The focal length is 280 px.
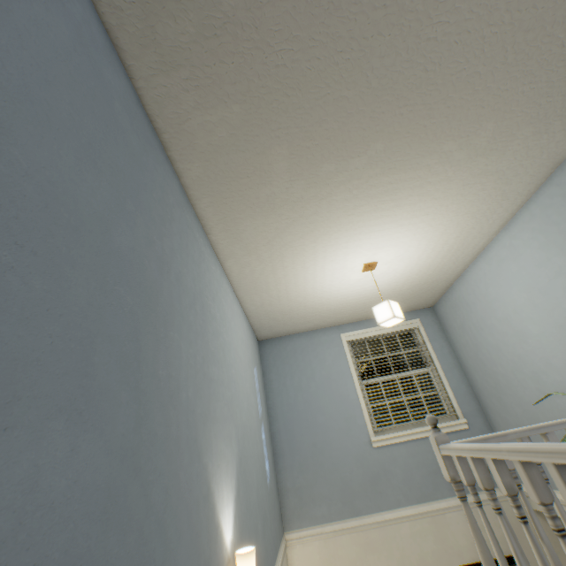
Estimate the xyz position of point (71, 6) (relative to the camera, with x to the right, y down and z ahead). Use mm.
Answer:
(-694, -906, 928)

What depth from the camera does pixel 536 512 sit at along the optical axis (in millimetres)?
3322

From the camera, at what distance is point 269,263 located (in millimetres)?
2791

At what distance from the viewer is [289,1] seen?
1176 millimetres

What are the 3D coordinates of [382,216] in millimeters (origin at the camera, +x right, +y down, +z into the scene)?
(867, -582, 2467)

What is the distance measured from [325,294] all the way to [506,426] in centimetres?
275

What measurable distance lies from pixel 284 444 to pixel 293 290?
2.18 meters

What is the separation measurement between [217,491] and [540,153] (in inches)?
124

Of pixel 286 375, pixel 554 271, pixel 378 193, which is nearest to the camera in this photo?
pixel 378 193

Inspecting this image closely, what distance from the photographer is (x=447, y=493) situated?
3477 millimetres

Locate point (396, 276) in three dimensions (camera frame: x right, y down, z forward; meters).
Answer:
(1.41, -0.08, 3.50)

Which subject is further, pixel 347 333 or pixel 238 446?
pixel 347 333

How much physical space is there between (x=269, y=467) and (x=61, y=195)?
11.3 ft

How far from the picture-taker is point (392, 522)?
337 cm

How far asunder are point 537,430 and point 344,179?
181cm

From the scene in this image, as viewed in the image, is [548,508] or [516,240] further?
[516,240]

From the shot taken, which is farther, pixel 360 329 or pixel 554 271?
pixel 360 329

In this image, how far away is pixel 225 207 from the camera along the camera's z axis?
2.07m

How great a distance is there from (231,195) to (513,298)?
310 centimetres

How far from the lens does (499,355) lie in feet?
11.1

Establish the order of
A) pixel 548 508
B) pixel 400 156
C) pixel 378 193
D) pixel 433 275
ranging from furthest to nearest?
pixel 433 275 → pixel 378 193 → pixel 400 156 → pixel 548 508

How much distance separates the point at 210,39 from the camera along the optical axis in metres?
1.24

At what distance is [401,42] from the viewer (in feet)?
4.50
